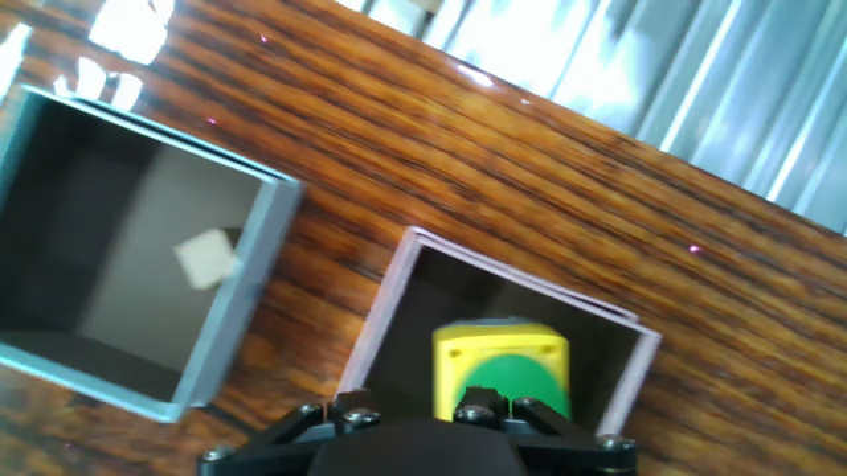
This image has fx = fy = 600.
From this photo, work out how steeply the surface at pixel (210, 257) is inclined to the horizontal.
3 deg
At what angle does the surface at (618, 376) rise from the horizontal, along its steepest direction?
87 deg
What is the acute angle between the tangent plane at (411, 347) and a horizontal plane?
2 deg
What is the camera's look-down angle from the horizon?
89 deg
